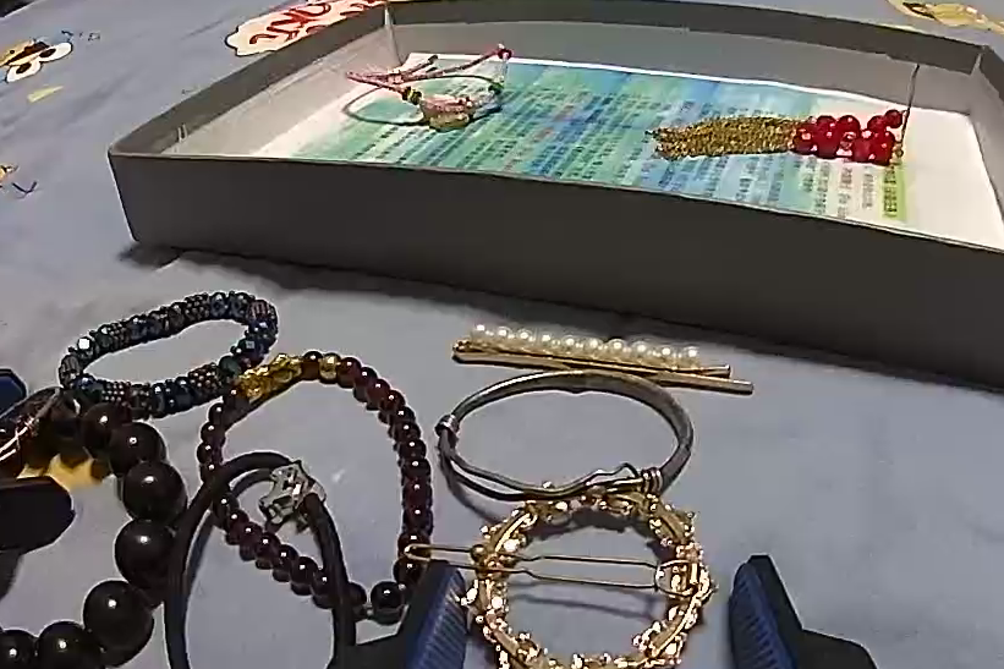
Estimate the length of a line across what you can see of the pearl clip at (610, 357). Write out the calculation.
True size ≈ 6.3 cm
Endpoints: (458, 340), (731, 372)
Apparent size = √((731 - 458)² + (372 - 340)²) = 275 px
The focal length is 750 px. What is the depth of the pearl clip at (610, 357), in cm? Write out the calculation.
Distance from the camera = focal length × true size / apparent size = 750 × 6.3 / 275 = 17.2 cm
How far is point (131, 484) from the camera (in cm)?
13.7
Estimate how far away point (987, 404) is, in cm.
15.4
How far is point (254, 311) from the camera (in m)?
0.19
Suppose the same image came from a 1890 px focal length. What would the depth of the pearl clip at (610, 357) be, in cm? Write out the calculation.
Distance from the camera = focal length × true size / apparent size = 1890 × 6.3 / 275 = 43.3 cm
